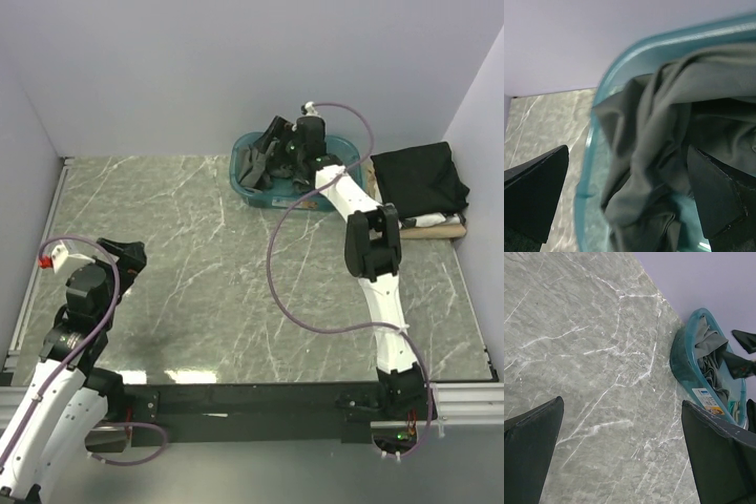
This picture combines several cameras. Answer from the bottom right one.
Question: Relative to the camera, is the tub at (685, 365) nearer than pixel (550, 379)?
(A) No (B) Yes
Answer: A

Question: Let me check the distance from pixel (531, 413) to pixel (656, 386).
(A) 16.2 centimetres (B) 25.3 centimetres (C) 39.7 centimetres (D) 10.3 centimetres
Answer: C

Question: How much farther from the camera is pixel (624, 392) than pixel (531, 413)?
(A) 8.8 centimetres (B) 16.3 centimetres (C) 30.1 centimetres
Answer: C

